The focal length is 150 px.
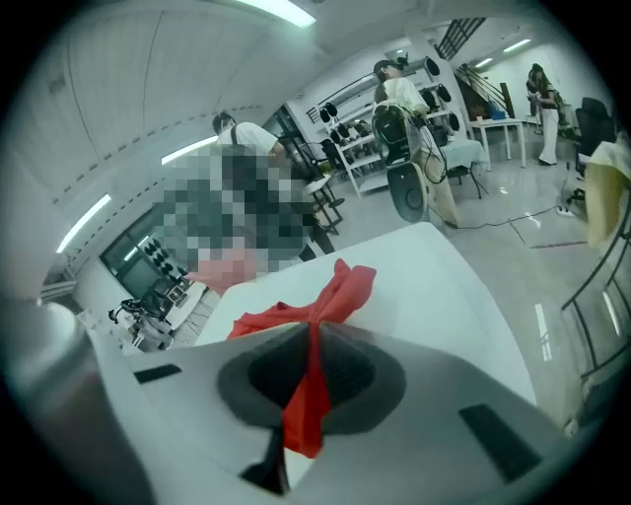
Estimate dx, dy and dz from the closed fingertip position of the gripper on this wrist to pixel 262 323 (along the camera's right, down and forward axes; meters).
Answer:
(-0.109, 0.114, 0.201)

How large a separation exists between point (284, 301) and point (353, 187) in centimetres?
353.2

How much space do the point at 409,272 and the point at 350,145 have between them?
2.772 metres

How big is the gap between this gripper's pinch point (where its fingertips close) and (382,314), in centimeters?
18.2

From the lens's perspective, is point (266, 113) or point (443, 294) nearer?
point (443, 294)

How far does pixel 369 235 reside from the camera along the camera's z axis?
70.90 inches

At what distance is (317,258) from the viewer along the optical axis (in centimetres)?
45.8

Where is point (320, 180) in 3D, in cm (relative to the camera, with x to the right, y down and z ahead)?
(9.9, -97.3, 200.0)

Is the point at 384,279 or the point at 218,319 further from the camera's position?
the point at 218,319

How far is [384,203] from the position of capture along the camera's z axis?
221.3cm

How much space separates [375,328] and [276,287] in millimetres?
323

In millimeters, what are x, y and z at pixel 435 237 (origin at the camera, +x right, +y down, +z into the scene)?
(274, -28, 281)

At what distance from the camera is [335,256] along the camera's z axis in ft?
1.387

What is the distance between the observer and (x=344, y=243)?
1934 millimetres

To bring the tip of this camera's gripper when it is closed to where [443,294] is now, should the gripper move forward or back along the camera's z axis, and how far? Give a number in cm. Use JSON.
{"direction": "forward", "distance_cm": 8.4}

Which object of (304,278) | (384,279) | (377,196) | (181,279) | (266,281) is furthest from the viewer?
(181,279)

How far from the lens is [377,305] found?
0.246 metres

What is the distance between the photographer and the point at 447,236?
1.146m

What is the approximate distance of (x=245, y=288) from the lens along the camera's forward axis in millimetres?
556

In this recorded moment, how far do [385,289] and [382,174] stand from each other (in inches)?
132.91

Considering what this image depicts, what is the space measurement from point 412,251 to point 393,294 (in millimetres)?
117

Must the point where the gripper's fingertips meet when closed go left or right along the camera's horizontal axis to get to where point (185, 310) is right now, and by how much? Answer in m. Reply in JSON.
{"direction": "left", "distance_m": 1.251}

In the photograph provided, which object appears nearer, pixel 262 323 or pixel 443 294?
pixel 443 294

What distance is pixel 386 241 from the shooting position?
35.9 centimetres

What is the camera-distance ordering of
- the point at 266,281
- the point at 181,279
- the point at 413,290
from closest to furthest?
the point at 413,290 < the point at 266,281 < the point at 181,279

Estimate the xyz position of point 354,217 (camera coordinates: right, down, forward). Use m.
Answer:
(0.660, -0.521, 2.346)

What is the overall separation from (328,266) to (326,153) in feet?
12.269
